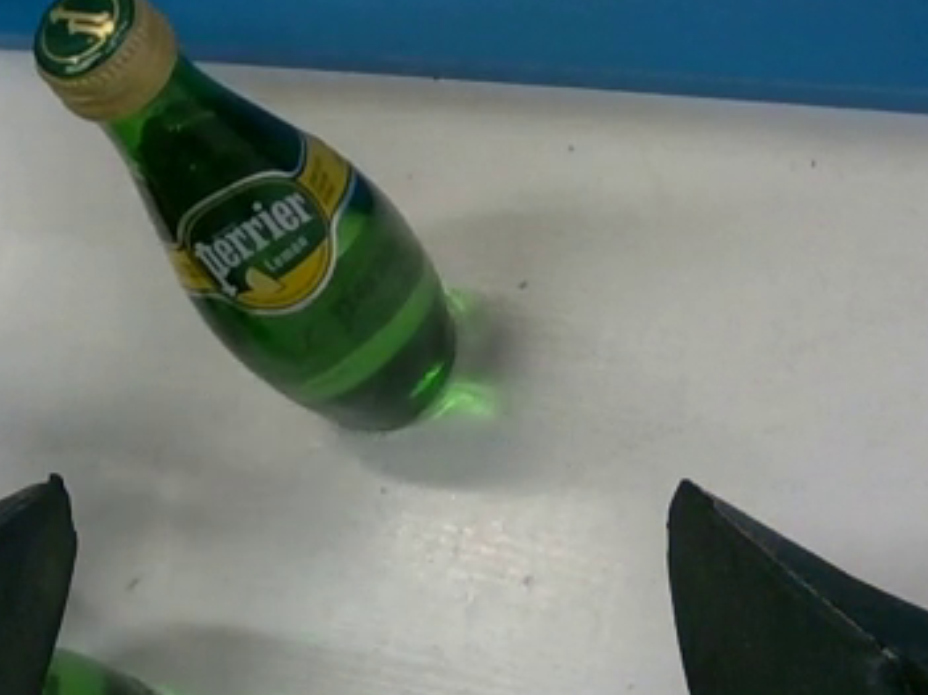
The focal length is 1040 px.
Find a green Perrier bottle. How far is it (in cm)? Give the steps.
Pixel: (300, 276)
Endpoints: (178, 273), (312, 139)
Span in pixels = √((312 - 178)² + (273 - 139)²) = 190 px
Physical span ≈ 5.0 cm
Depth = focal length · physical span / span in pixels = 1040 · 5.0 / 190 = 27.4 cm
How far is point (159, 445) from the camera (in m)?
0.398
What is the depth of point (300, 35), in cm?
43.8
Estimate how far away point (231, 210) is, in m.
0.256
